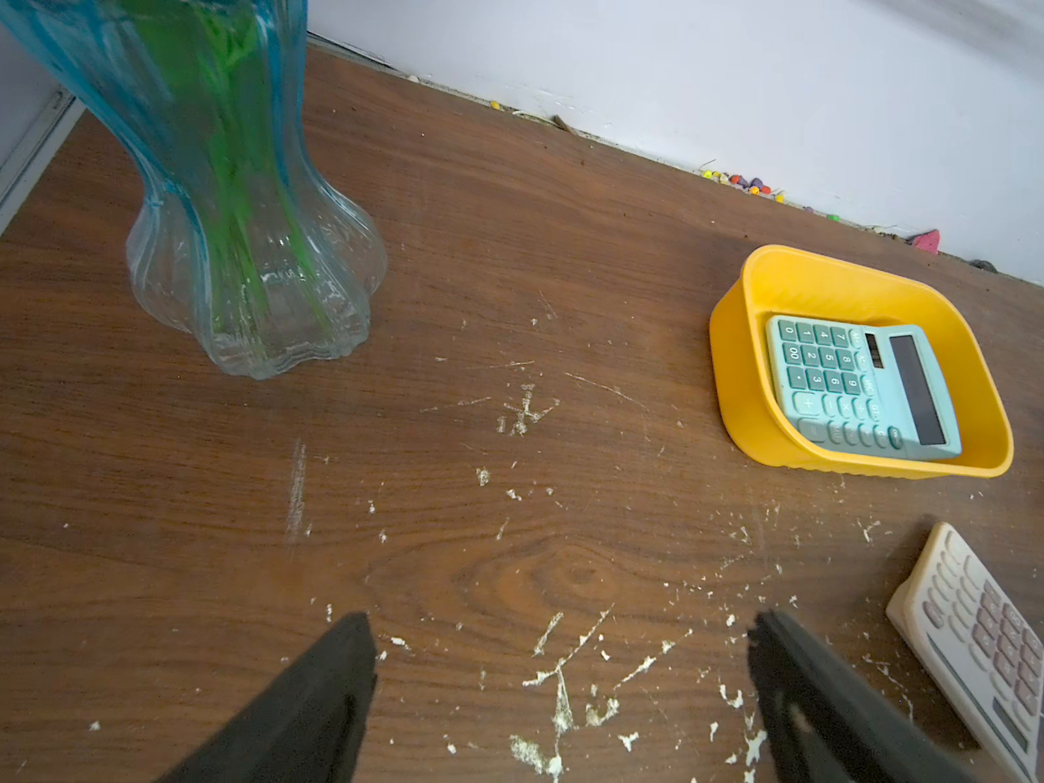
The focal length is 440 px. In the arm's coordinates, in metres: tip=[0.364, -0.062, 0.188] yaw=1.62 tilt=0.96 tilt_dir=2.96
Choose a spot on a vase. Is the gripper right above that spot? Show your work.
Vase: pixel (245, 270)
Going straight down, the gripper lands at: (458, 624)
Offset right in the picture ≈ -0.116 m
Offset up in the picture ≈ 0.133 m
Picture right, in the arm's axes = (cos(yaw), sin(yaw)) = (cos(1.62), sin(1.62)) = (-0.049, 0.999)
Picture up, in the arm's axes = (-sin(yaw), cos(yaw)) = (-0.999, -0.049)
Move = offset right · picture right + offset up · picture up = -0.116 · (-0.049, 0.999) + 0.133 · (-0.999, -0.049) = (-0.127, -0.122) m
Target = tip + move = (0.364, -0.062) + (-0.127, -0.122) = (0.237, -0.184) m
Distance to move = √((-0.127)² + (-0.122)²) = 0.176 m
Lined up (within 0.02 m)? 0.176 ≥ 0.02, so no
